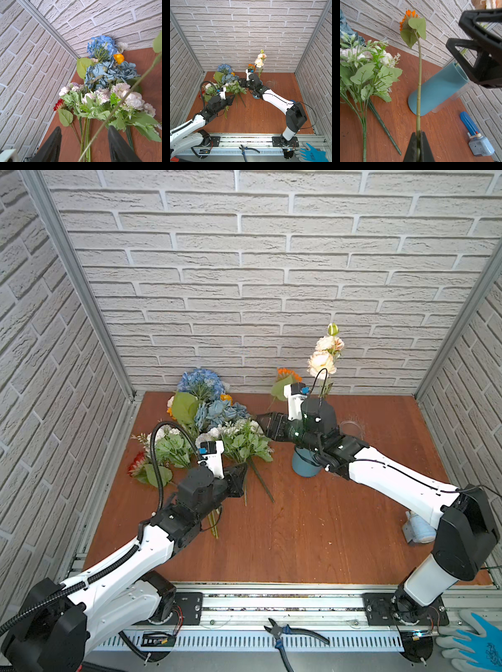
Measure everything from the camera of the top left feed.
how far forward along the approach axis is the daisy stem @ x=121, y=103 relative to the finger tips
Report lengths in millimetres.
105 mm.
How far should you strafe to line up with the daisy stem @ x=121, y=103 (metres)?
Right by 0.091 m.
